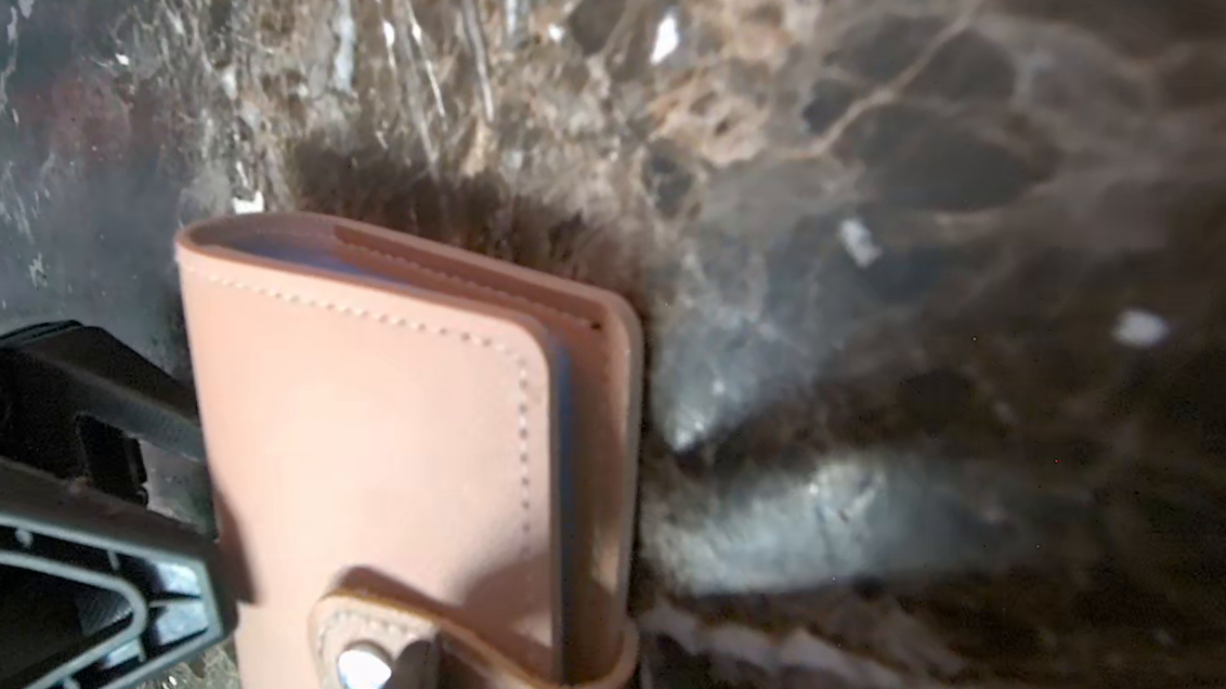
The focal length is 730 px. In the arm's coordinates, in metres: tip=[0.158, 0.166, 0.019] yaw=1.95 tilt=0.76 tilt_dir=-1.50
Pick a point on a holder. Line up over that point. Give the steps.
Holder: pixel (381, 429)
Where the gripper would land: (536, 671)
Error right in the image ≈ -0.018 m
Error up in the image ≈ 0.030 m
Image right, in the arm's axes = (cos(yaw), sin(yaw)) = (cos(1.95), sin(1.95)) = (-0.370, 0.929)
Image up, in the arm's axes = (-sin(yaw), cos(yaw)) = (-0.929, -0.370)
Move = error right * image right + error up * image up = -0.018 * (-0.370, 0.929) + 0.030 * (-0.929, -0.370) = (-0.021, -0.028) m
New position = tip + move = (0.158, 0.166) + (-0.021, -0.028) = (0.137, 0.138) m
Distance to move = sqrt((-0.021)^2 + (-0.028)^2) = 0.035 m
Lined up to begin with (within 0.02 m)? 0.035 >= 0.02, so no
